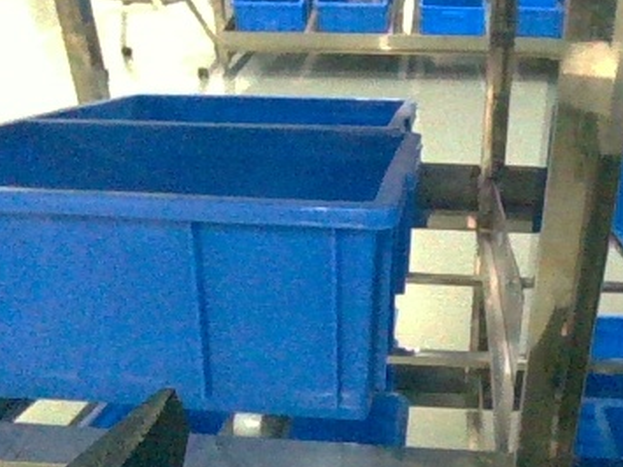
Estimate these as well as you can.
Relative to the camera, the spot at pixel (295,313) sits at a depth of 50.9 cm.
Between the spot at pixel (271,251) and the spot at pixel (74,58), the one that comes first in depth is the spot at pixel (271,251).
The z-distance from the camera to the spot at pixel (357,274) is 49.4 cm.
